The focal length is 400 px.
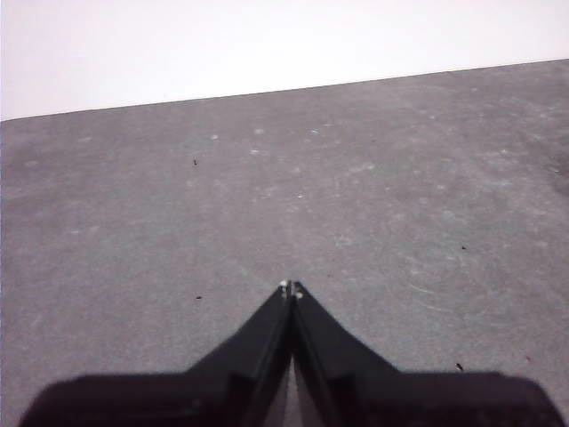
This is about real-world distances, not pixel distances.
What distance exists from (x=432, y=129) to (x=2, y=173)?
0.580 m

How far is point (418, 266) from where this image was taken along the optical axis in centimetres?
32.9

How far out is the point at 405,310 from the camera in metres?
0.290

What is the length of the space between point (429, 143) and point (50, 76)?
0.625 meters

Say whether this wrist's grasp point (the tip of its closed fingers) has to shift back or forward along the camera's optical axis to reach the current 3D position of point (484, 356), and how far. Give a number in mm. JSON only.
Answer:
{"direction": "forward", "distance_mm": 123}

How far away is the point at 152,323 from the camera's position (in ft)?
0.956

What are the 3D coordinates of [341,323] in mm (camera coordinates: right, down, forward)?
(36, 76, 282)

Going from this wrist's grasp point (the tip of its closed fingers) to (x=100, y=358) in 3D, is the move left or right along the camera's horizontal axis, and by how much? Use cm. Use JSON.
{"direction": "left", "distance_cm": 12.6}

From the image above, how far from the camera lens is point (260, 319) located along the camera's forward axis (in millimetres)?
102

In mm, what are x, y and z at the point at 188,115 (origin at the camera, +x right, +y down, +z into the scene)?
(-172, -167, 682)

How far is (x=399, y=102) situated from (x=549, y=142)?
0.245 m

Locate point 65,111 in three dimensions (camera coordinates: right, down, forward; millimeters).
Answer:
(-400, -182, 719)

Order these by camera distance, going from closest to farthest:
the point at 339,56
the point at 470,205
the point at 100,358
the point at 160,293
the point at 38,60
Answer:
the point at 100,358, the point at 160,293, the point at 470,205, the point at 38,60, the point at 339,56

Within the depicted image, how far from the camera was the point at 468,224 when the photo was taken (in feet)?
1.232

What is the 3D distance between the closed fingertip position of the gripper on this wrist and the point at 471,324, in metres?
0.196

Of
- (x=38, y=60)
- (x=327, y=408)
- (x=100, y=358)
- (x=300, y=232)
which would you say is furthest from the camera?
(x=38, y=60)

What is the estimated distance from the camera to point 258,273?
33.1 centimetres

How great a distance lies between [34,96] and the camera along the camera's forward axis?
0.694 metres

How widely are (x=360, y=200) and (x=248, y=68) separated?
444mm

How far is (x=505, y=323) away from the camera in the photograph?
276 mm

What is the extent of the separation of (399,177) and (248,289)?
238 mm

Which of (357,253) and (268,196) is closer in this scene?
(357,253)

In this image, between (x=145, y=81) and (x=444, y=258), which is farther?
(x=145, y=81)

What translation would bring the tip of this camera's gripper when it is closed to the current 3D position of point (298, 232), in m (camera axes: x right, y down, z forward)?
(0.007, -0.009, 0.244)

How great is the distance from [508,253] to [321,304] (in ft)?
0.550

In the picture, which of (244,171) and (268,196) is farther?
(244,171)

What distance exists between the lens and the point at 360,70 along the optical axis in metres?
0.805
